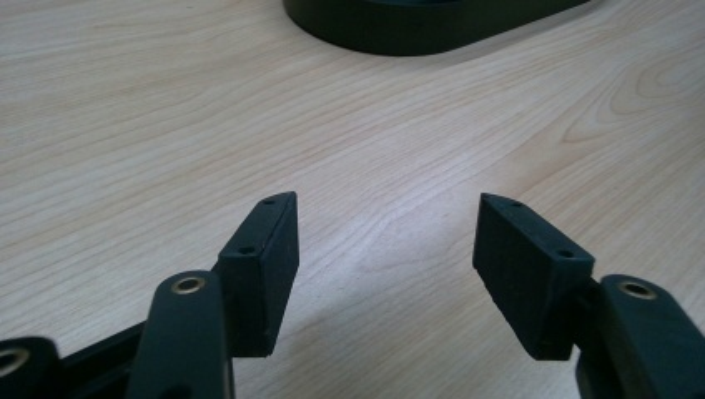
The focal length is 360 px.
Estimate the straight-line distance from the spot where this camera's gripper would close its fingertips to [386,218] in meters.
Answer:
0.035

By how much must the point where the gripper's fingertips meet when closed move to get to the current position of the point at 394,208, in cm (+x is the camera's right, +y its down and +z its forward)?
(0.8, -0.3, 3.8)

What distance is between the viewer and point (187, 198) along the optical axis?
5.79 inches

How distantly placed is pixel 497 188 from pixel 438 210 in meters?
0.032

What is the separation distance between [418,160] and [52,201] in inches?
6.04

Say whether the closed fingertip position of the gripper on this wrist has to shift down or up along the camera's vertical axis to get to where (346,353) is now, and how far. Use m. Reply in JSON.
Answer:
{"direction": "down", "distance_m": 0.042}

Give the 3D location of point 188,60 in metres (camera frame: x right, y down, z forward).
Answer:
(-0.093, -0.080, 0.206)

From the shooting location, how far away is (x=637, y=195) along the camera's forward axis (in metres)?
0.162

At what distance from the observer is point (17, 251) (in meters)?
0.128

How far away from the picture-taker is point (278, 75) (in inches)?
7.96

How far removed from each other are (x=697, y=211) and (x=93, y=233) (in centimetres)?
25.1

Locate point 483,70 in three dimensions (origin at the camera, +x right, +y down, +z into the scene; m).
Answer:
(0.080, -0.078, 0.218)

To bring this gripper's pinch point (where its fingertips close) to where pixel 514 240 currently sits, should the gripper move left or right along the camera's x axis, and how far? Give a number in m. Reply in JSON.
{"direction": "right", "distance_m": 0.026}

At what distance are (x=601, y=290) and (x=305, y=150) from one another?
129mm

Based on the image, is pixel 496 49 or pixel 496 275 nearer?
pixel 496 275

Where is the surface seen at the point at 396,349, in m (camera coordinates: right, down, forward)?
(0.015, 0.049, 0.115)

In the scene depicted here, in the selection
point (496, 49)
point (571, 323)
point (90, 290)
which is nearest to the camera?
point (571, 323)

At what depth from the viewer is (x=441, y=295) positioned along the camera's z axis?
0.128m

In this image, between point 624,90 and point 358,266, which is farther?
point 624,90

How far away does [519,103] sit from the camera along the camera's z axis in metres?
0.200

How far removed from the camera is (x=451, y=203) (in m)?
0.154

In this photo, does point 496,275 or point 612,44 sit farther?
point 612,44

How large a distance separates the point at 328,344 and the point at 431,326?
3.5cm

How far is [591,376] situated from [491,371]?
5.5cm

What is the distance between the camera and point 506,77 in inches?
8.46

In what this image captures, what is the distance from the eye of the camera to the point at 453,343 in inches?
4.63

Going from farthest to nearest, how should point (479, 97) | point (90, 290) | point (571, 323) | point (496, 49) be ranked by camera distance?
1. point (496, 49)
2. point (479, 97)
3. point (90, 290)
4. point (571, 323)
